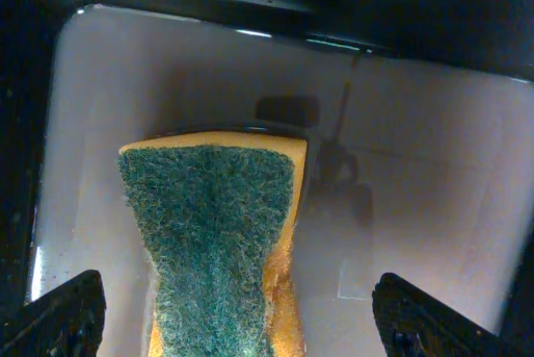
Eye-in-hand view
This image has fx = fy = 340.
Relative to my fingers, the black tray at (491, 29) is on my right.
Relative to where the jaws point in the wrist view, the black tray is 6.7 cm up.
The in-plane displacement between the gripper axis and the sponge amounts to 0.6 cm left and 3.0 cm up.
The forward offset of the sponge from the gripper's fingertips along the approach axis is 0.9 cm.
The gripper's remaining advance to be level with the black tray is 2.4 cm.
